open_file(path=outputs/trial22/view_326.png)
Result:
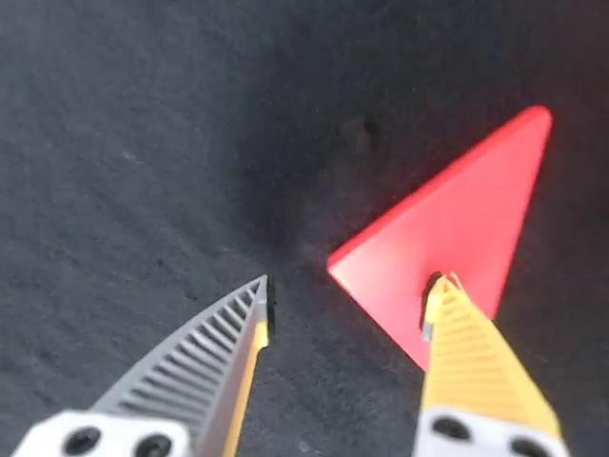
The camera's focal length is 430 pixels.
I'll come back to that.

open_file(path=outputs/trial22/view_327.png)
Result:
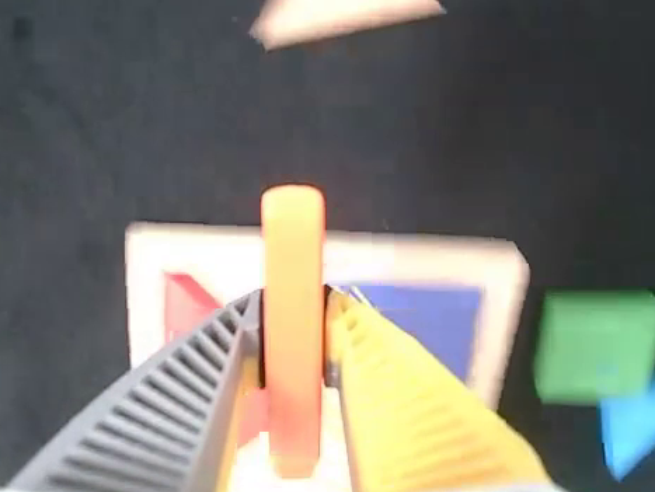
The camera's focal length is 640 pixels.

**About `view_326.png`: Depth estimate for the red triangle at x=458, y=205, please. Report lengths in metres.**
0.119

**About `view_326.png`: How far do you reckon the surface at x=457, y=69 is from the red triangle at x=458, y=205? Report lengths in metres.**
0.035

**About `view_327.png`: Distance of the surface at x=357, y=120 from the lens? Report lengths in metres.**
0.186

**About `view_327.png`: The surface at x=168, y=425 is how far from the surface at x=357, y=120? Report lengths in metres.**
0.118

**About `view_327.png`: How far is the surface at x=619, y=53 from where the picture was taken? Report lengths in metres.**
0.178

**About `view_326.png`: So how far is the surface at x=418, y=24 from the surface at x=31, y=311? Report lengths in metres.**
0.143

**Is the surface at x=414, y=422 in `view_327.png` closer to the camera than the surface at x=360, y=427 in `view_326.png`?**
Yes.

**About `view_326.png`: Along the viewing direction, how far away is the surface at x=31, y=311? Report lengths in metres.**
0.141

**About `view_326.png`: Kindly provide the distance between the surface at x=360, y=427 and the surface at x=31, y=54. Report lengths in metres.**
0.152

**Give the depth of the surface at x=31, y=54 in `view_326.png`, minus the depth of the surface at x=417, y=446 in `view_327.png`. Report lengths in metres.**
0.021

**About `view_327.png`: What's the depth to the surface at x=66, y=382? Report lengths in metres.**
0.225

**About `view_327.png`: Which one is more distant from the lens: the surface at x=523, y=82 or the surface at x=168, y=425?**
surface at x=523, y=82

